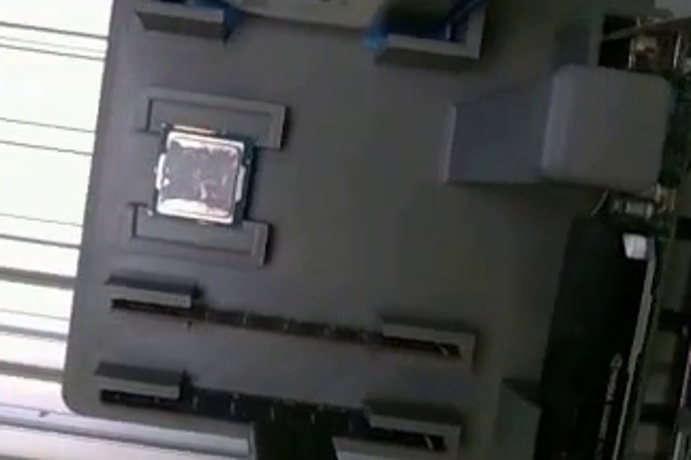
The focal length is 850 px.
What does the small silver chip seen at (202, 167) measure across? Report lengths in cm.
3.5 cm

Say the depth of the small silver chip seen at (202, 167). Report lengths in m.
0.331 m

